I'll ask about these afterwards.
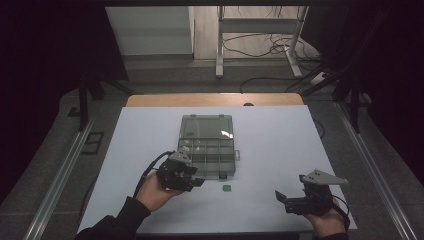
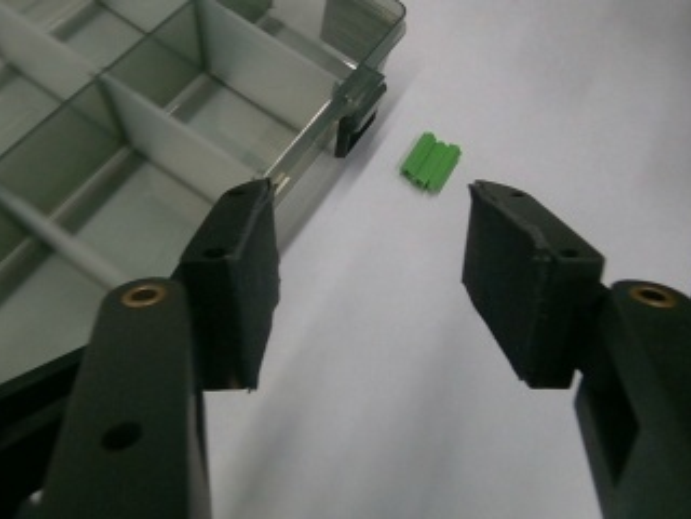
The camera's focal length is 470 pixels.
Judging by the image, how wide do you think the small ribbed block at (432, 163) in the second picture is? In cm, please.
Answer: 2.0 cm
